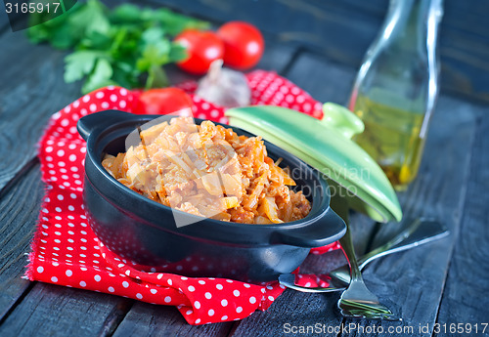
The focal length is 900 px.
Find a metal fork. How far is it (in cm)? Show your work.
Location: (358, 289)
Edges: (344, 215), (369, 318)
Size in the image = √((369 − 344)² + (318 − 215)²) = 106 px
True size ≈ 8.0 cm
Distance from the camera = focal length × true size ÷ size in the image = 900 × 8.0 ÷ 106 = 67.9 cm
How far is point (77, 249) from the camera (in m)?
0.66
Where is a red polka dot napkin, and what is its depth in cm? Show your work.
Location: (109, 270)
Edges: (41, 214), (337, 246)
Size in the image = √((337 − 41)² + (246 − 214)²) = 298 px
True size ≈ 21.9 cm
Distance from the camera = focal length × true size ÷ size in the image = 900 × 21.9 ÷ 298 = 66.1 cm
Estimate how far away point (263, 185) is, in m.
0.65
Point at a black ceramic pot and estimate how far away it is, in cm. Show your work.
Location: (203, 235)
Edges: (84, 185), (336, 239)
Size in the image = √((336 − 84)² + (239 − 185)²) = 258 px
True size ≈ 17.7 cm
Distance from the camera = focal length × true size ÷ size in the image = 900 × 17.7 ÷ 258 = 61.7 cm
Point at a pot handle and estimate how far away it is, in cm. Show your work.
Location: (313, 232)
Edges: (272, 242), (345, 225)
Size in the image = √((345 − 272)² + (242 − 225)²) = 75 px
True size ≈ 5.1 cm
Distance from the camera = focal length × true size ÷ size in the image = 900 × 5.1 ÷ 75 = 61.2 cm
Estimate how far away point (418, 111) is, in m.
0.85
